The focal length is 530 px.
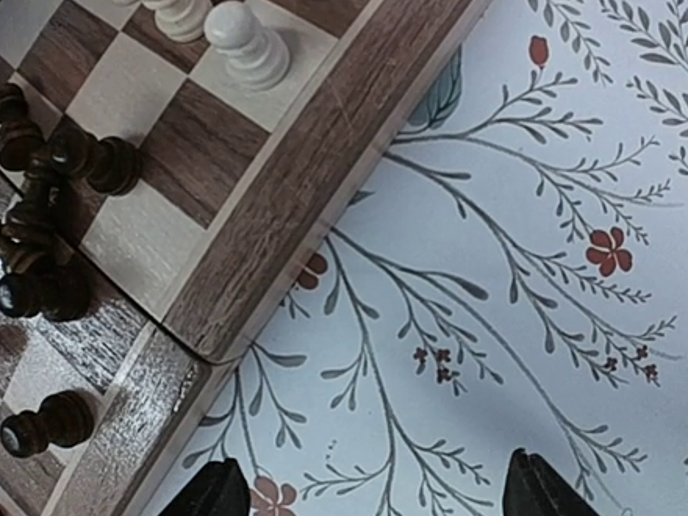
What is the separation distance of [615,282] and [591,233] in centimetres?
1.6

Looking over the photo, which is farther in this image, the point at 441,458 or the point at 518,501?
the point at 441,458

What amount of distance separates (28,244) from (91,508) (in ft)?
0.261

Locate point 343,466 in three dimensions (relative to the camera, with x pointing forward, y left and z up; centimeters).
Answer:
(15.1, 0.1, -6.2)

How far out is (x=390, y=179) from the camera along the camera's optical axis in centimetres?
15.1

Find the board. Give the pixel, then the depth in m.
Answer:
(387, 44), 0.126 m

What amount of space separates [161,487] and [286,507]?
0.140 feet

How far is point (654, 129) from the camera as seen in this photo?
0.138m

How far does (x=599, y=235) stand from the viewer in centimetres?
14.1

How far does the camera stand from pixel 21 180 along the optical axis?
0.143 metres

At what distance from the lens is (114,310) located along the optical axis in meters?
0.136

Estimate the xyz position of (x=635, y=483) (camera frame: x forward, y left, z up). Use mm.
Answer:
(136, -87, -71)

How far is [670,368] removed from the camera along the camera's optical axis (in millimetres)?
136

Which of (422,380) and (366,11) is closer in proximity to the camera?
(366,11)

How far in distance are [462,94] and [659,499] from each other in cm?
14.0

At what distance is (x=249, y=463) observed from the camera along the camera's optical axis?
0.510 ft

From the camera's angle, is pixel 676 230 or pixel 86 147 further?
pixel 676 230

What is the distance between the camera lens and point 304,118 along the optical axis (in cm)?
12.9
